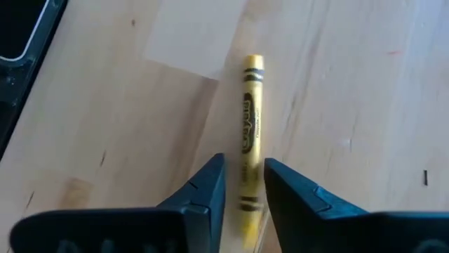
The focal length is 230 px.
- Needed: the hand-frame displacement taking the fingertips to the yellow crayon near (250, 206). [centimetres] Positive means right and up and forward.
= (-0.1, -1.7, -0.8)
